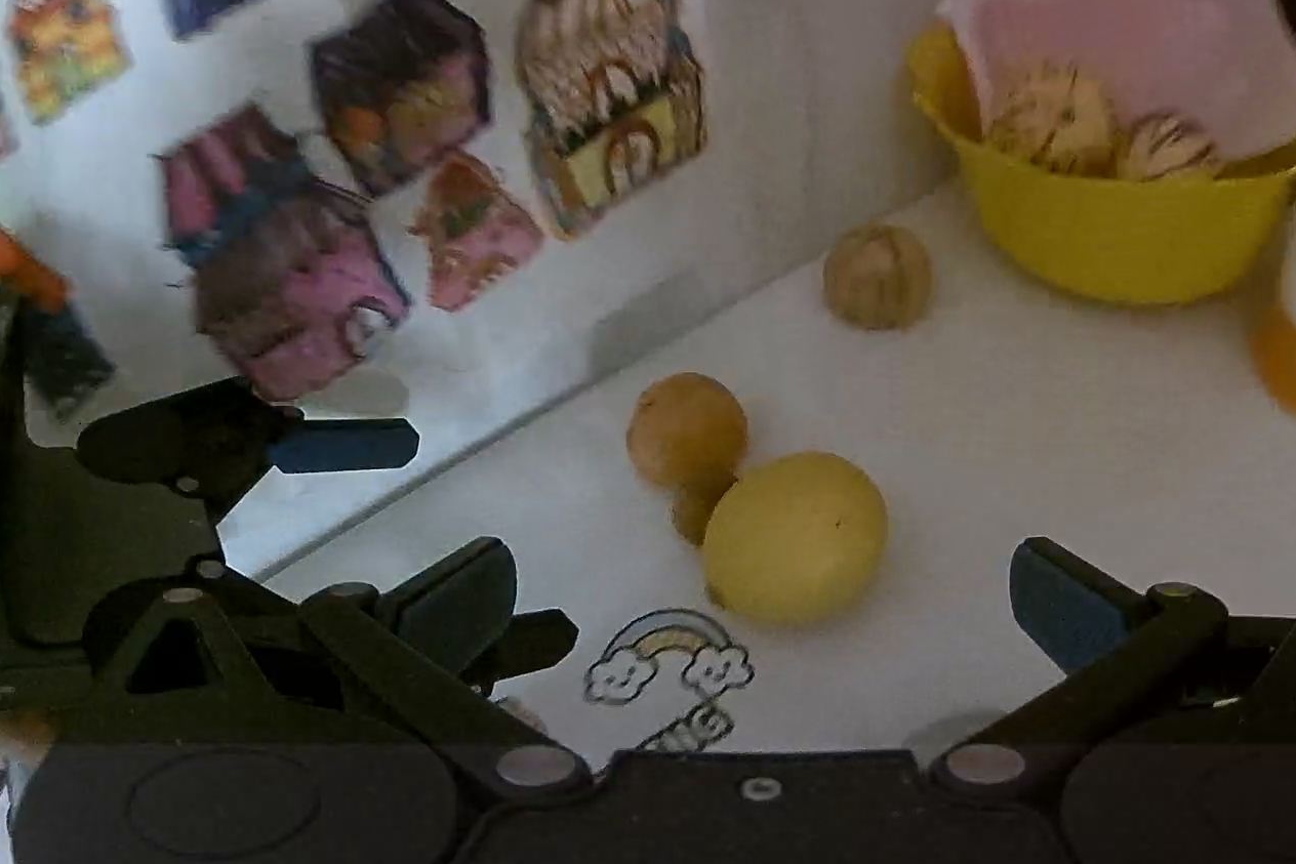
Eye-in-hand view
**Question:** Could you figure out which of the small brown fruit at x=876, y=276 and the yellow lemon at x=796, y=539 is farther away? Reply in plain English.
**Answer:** Of the small brown fruit at x=876, y=276 and the yellow lemon at x=796, y=539, the more remote from the camera is the small brown fruit.

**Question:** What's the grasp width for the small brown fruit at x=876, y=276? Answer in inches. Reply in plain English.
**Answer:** From the image, the width of the small brown fruit at x=876, y=276 is estimated at 1.9 in.

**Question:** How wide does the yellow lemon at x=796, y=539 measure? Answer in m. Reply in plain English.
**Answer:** The span of the yellow lemon at x=796, y=539 from edge to edge is 0.055 m.

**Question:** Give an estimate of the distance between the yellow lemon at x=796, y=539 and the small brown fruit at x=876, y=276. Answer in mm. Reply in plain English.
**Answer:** The small brown fruit at x=876, y=276 lies at a distance from the yellow lemon at x=796, y=539 of about 145 mm.

